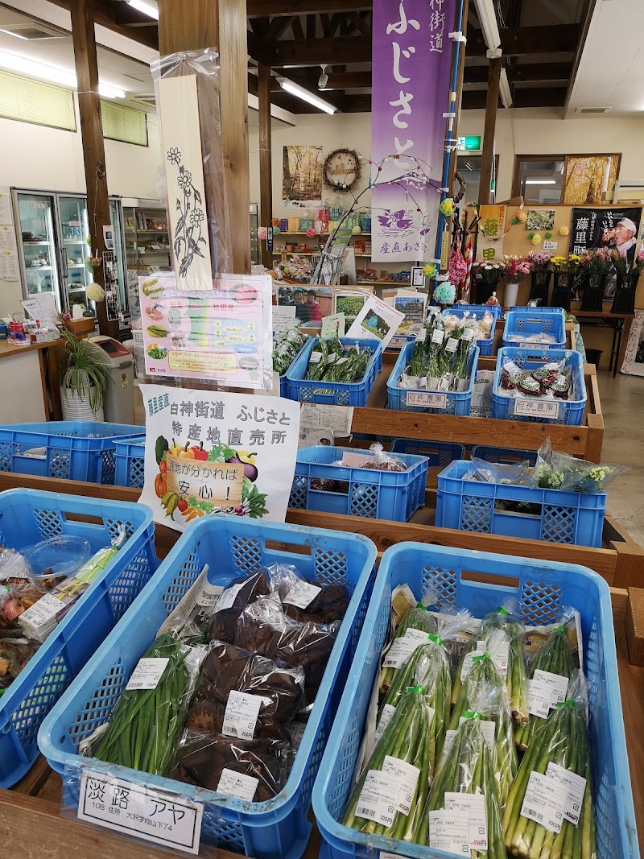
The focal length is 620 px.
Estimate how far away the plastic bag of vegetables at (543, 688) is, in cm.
111.4
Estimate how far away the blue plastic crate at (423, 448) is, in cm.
302.1
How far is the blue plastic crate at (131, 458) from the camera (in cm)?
202.9
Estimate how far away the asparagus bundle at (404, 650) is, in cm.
119.9
